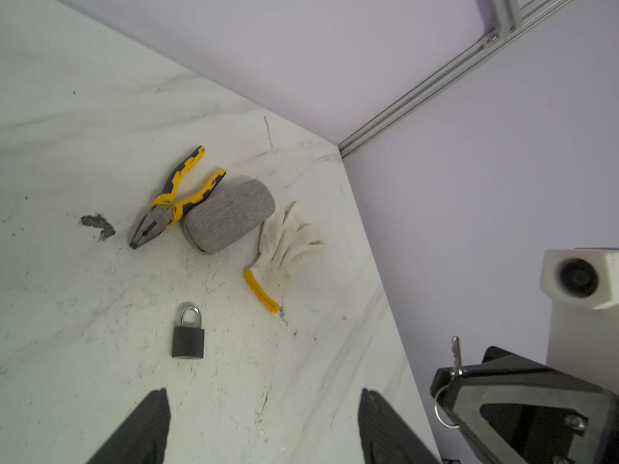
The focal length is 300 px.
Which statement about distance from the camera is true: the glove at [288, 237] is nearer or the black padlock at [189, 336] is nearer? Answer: the black padlock is nearer
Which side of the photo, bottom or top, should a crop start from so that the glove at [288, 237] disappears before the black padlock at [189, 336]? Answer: top
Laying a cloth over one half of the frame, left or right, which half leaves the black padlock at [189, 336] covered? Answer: left
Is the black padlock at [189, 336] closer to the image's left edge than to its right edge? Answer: yes
